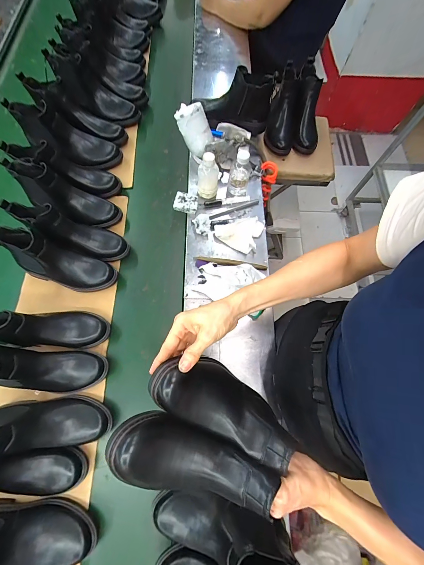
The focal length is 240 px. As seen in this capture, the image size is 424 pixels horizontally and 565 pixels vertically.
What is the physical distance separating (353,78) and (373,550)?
2207mm

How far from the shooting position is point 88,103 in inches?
32.56

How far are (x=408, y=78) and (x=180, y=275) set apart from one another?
2.312 meters

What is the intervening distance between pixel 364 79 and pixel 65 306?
86.73 inches

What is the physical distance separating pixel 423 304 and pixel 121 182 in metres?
0.814

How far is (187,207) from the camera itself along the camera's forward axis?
0.700 meters

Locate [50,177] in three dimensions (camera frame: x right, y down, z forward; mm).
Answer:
(-427, -277, 646)

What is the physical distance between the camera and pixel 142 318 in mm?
652

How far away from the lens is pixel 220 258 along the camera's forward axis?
0.671 metres

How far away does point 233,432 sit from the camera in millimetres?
336

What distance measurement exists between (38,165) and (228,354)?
68.8cm

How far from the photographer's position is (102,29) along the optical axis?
0.908 m

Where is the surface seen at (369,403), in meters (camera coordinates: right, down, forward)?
(0.153, 0.118, 0.238)

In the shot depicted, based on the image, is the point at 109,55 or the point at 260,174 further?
the point at 109,55

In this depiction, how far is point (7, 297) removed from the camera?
66.1 centimetres

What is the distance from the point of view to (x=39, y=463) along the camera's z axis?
0.483 metres

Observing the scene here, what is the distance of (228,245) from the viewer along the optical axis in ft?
2.246

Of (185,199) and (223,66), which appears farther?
(223,66)

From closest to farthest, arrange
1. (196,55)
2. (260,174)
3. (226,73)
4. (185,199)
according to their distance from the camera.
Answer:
(185,199), (260,174), (196,55), (226,73)

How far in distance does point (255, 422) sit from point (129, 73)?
1.224m

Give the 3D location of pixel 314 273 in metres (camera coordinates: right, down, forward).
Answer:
(0.156, -0.013, 0.369)

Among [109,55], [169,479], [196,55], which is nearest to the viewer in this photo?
[169,479]
